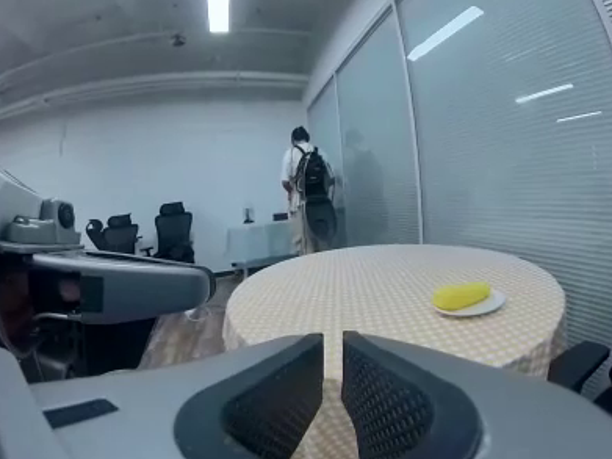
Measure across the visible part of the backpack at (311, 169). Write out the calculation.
Actual span ≈ 42.4 cm
Edges: (311, 151), (311, 196)
Apparent span = 196 − 151 = 45 px
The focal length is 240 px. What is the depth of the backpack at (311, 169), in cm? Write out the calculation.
Depth = focal length × actual span ÷ apparent span = 240 × 42.4 ÷ 45 = 226.1 cm
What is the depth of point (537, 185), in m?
0.742
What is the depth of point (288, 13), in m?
2.376
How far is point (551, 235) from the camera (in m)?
0.701
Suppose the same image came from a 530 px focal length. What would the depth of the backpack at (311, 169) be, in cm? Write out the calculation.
Depth = focal length × actual span ÷ apparent span = 530 × 42.4 ÷ 45 = 499.4 cm
